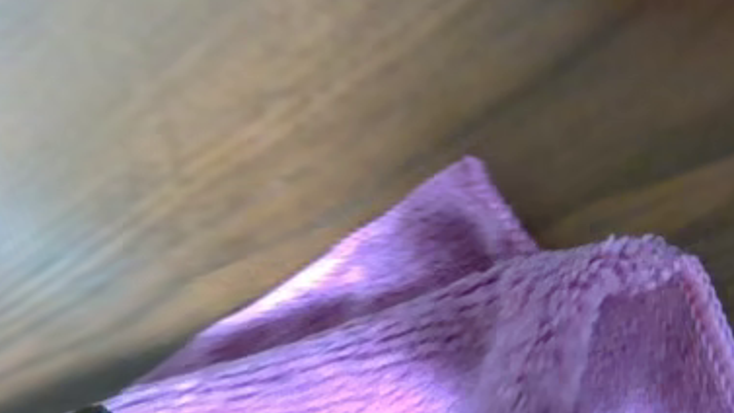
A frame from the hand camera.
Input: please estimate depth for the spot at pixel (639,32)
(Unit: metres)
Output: The spot at pixel (639,32) sits about 0.140 m away.
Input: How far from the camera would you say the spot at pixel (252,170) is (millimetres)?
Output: That's 194 mm.
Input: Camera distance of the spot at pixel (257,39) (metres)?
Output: I'd estimate 0.200 m.
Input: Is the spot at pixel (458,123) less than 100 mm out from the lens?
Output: No.
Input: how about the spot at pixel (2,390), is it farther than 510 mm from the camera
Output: No.
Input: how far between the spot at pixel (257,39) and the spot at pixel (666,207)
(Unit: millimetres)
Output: I get 130 mm.
